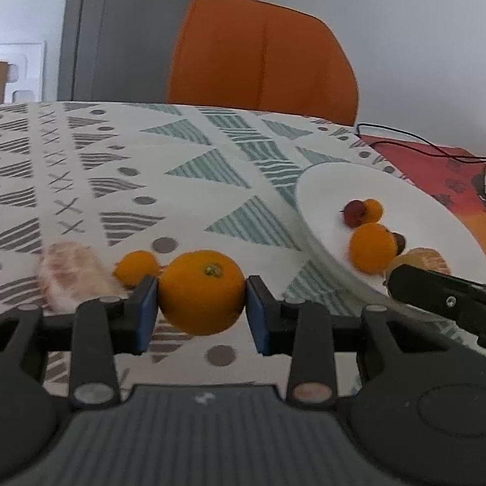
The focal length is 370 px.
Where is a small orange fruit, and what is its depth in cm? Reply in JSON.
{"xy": [128, 264], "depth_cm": 22.3}
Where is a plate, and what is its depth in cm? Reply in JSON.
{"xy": [325, 188], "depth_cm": 33.6}
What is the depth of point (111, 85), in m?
1.605
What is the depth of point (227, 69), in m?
0.731
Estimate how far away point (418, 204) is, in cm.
35.1
